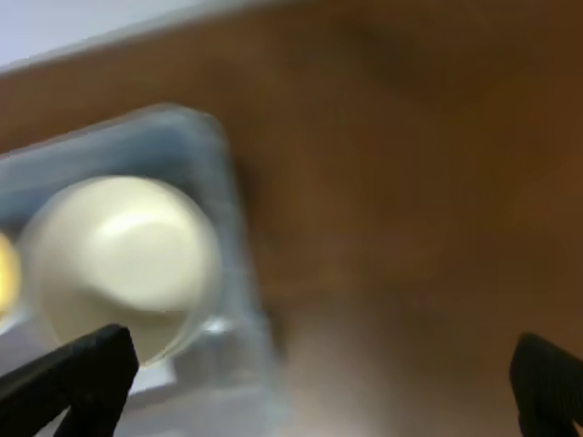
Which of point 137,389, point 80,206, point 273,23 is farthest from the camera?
point 273,23

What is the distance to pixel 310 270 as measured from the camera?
428mm

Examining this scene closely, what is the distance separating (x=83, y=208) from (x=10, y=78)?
0.261 metres

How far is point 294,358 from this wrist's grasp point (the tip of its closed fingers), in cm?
34.4

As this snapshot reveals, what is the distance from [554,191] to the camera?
0.405 metres

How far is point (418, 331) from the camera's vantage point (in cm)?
40.6

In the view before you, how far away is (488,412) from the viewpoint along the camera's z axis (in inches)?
15.29

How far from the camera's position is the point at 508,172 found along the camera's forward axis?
0.413m

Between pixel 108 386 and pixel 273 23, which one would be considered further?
pixel 273 23

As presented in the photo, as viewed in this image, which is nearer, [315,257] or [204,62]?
[315,257]

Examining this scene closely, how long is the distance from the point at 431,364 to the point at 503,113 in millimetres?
285

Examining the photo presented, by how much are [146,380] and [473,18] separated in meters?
0.546

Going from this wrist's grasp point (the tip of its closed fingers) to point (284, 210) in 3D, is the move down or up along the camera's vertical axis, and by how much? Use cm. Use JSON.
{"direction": "up", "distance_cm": 4.3}

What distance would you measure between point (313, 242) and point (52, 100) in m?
0.360

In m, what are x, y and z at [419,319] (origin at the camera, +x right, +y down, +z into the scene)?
(0.136, 0.107, 0.407)

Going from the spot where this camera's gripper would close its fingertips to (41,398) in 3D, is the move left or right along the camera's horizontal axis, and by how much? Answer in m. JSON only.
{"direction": "left", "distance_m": 0.051}

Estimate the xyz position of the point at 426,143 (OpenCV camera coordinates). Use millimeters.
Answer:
(151, -83, 428)

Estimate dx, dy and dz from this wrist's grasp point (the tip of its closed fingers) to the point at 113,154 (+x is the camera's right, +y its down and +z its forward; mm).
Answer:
(-158, -89, 254)

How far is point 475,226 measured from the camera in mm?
411

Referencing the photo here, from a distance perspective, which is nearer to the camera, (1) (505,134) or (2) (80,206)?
(2) (80,206)

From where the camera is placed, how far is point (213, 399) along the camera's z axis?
16.66 inches

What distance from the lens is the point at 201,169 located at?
1.428 feet

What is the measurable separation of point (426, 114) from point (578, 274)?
234 millimetres

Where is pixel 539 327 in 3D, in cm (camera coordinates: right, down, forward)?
(25.8, 11.3, 39.1)

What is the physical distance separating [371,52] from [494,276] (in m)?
0.285

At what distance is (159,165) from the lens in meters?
0.394

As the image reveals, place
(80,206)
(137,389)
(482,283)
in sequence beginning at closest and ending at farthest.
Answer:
(80,206)
(482,283)
(137,389)
